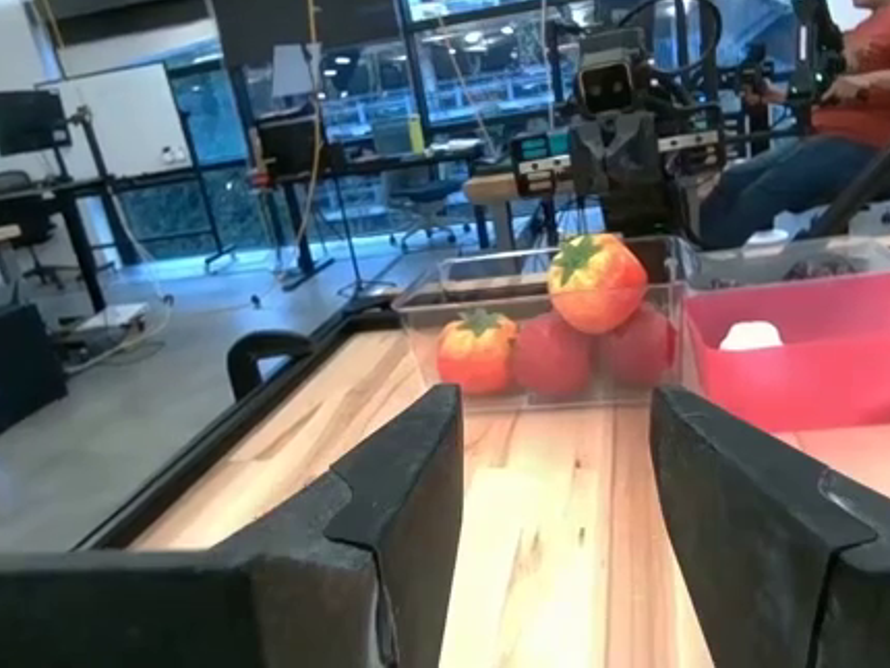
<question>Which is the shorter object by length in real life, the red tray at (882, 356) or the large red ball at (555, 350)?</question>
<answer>the large red ball</answer>
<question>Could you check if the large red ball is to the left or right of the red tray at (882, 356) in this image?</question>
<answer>left</answer>
